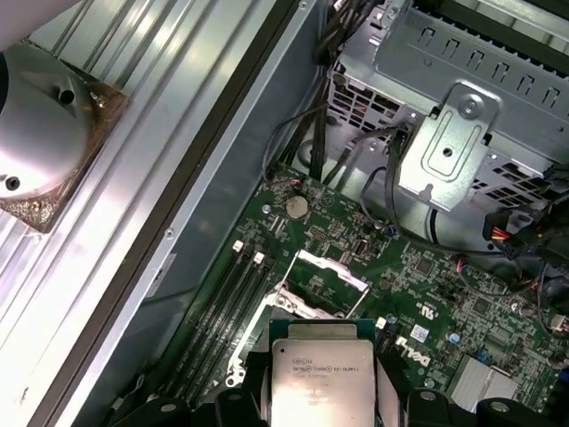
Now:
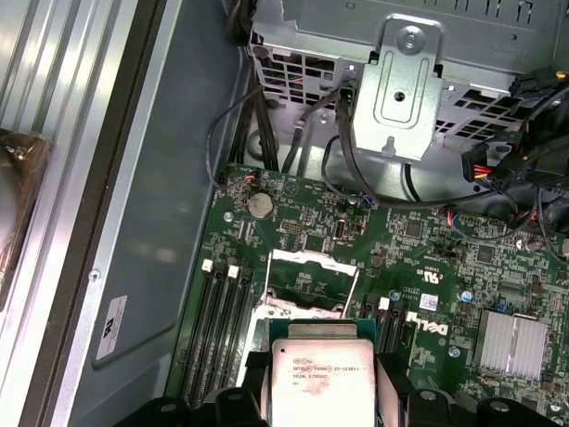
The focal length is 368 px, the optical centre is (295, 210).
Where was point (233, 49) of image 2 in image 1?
[313, 67]
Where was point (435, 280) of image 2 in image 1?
[430, 316]
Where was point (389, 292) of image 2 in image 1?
[387, 315]
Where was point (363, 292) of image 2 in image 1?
[364, 308]
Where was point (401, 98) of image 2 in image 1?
[448, 154]
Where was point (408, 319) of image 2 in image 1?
[398, 343]
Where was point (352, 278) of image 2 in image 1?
[360, 293]
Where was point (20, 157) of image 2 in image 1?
[101, 105]
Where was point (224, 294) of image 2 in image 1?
[243, 275]
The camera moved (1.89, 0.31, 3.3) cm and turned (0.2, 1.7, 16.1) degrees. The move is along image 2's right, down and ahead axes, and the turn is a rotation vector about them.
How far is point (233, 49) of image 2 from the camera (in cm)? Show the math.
In image 1: (313, 67)
Lens distortion: small
Corrected for the turn = (313, 67) rotated by (-0.2, -1.7, -16.1) degrees = (262, 71)
Parallax in x = 262 − 233 = 29 px
Pixels from centre = 262 − 295 = -33 px
Depth = (focal length × move right − pixels from centre × move ahead) / parallax = (368 × 1.89 − (-33) × 3.3) / 29 = (695.52 − (-108.9)) / 29 = 804.42 / 29 = 27.7 cm
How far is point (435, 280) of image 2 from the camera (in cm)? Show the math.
In image 1: (430, 316)
Lens distortion: small
Corrected for the turn = (430, 316) rotated by (-0.2, -1.7, -16.1) degrees = (442, 276)
Parallax in x = 442 − 435 = 7 px, too small to triangulate
Estimated depth ≈ 28.6 cm
